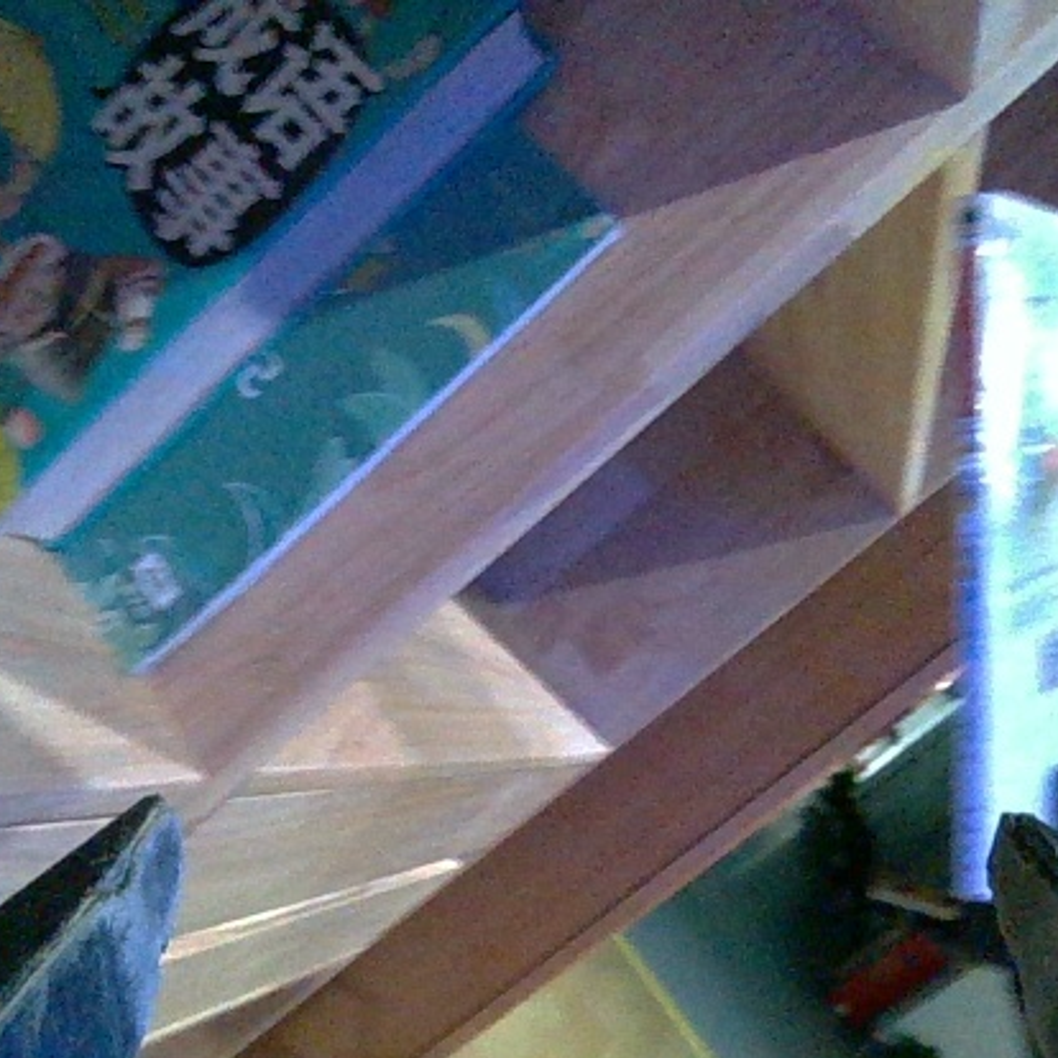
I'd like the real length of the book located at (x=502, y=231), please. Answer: 22.0 cm.
